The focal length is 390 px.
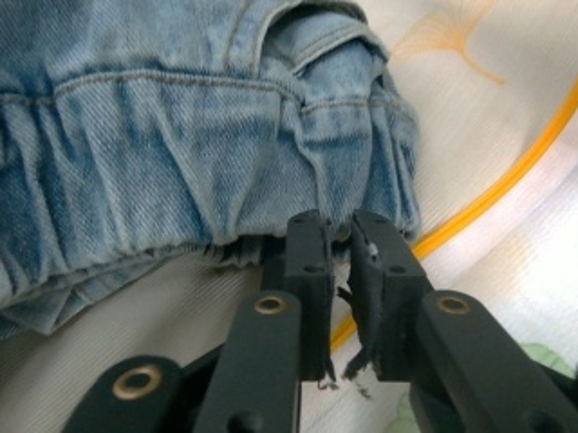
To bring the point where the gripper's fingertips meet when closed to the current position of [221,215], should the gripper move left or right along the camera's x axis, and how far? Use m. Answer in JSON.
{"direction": "left", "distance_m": 0.032}

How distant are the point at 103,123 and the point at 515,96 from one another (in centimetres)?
16.0

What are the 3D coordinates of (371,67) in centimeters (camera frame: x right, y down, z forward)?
(2.4, -4.3, 11.3)

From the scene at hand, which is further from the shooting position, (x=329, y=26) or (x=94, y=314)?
(x=94, y=314)

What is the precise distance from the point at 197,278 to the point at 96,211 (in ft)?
0.179

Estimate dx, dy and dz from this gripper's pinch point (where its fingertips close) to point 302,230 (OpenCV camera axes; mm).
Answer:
(-11, -4, -22)

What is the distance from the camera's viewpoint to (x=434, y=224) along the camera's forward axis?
136 mm

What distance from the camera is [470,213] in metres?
0.137

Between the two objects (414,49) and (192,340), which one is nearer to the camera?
(192,340)

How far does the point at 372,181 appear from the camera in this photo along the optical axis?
0.378 ft

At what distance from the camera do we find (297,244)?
0.085m

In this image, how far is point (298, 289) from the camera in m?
0.074

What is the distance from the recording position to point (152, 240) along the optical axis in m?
0.096

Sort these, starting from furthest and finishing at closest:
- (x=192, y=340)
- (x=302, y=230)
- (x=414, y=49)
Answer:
(x=414, y=49), (x=192, y=340), (x=302, y=230)

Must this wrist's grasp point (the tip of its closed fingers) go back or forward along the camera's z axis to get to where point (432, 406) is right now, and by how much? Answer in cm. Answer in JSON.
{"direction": "back", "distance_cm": 4.8}

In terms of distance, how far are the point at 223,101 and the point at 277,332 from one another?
0.232ft

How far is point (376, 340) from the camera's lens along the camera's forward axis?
77mm

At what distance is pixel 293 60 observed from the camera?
0.102 metres

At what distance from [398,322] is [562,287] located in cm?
7.6

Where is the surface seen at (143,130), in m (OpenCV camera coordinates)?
(-0.037, -0.022, 0.103)

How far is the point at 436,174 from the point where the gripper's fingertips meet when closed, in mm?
60

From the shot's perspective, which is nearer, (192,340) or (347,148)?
(347,148)

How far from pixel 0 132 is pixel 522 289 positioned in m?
0.142

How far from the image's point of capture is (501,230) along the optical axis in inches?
5.15

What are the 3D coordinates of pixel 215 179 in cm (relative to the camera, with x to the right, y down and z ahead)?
(-2.0, -1.0, 11.0)

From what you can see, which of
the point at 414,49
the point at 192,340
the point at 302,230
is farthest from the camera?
the point at 414,49

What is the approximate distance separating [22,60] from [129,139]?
29mm
